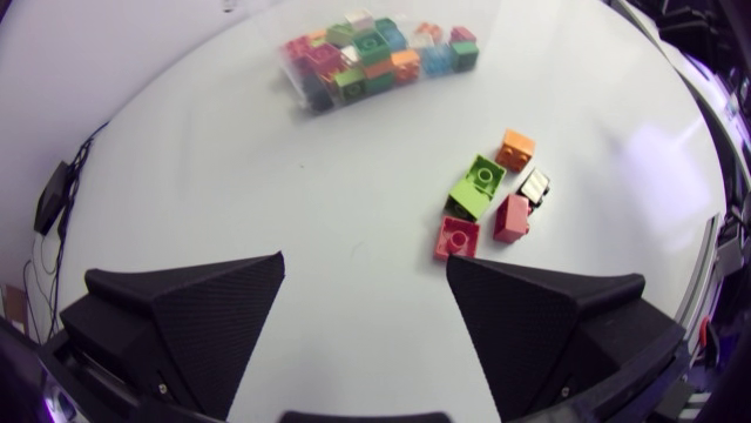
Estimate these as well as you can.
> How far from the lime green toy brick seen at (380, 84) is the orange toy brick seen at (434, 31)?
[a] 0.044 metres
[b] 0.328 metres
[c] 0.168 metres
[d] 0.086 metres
d
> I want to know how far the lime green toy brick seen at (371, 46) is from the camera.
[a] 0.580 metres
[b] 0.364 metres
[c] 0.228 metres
c
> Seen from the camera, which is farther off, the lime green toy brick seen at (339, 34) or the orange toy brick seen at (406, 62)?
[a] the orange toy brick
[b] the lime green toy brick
a
